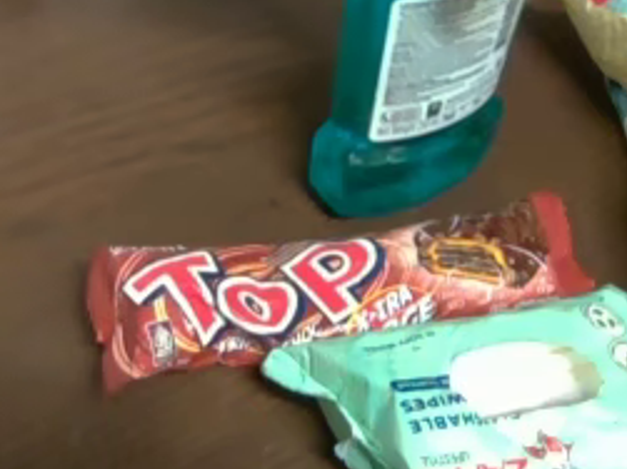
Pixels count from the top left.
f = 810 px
Find the real distance, not the image one, between the teal mouthwash bottle at (430, 28) and pixel (333, 51).
A: 252 millimeters
B: 69 millimeters
C: 36 millimeters
D: 132 millimeters
D
Find the real distance, not the image one, between the green wipes pack at (525, 412) and the red Top chocolate bar at (330, 288).
A: 73 millimeters
B: 19 millimeters
C: 37 millimeters
A
Find the real distance, not the image one, between pixel (143, 405) and pixel (261, 180).
A: 289 millimeters
B: 108 millimeters
C: 66 millimeters
D: 177 millimeters
B
Find the real distance, not the image one, between pixel (343, 113) and pixel (161, 158).
A: 82 millimeters
B: 239 millimeters
C: 140 millimeters
A
